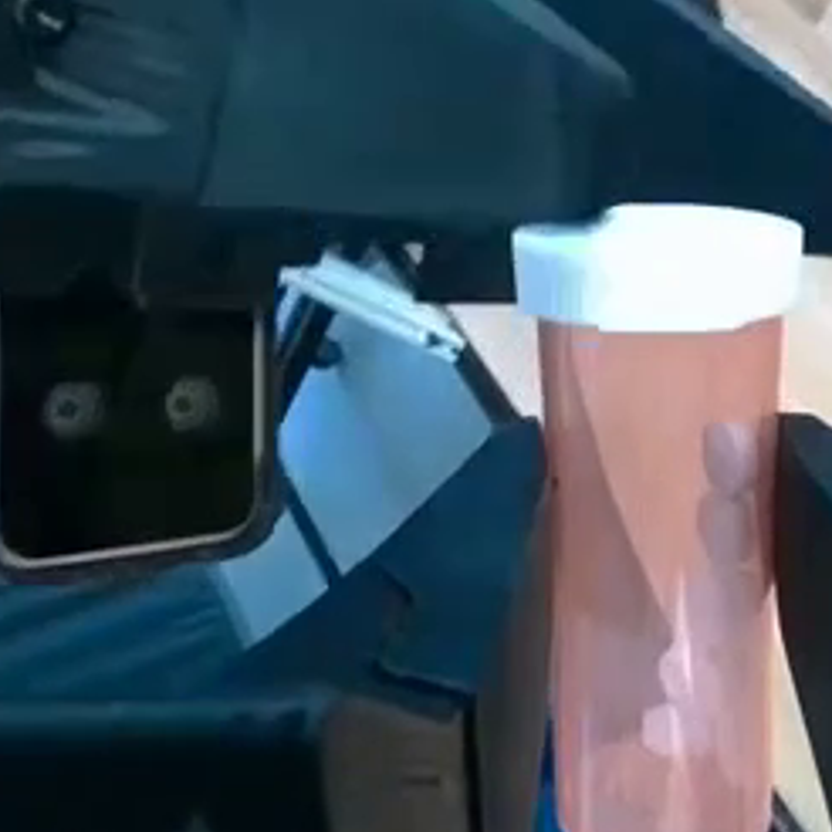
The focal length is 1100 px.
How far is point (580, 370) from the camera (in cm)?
9.6
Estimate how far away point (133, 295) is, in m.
0.13
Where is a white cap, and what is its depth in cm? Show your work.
Position in the image: (654, 272)
Endpoints: (515, 268), (799, 268)
Apparent size = 799 - 515 = 284 px
True size ≈ 2.5 cm
Distance from the camera = focal length * true size / apparent size = 1100 * 2.5 / 284 = 9.7 cm
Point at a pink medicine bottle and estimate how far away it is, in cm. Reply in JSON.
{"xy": [644, 549], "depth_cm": 9.7}
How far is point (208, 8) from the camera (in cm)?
9.8
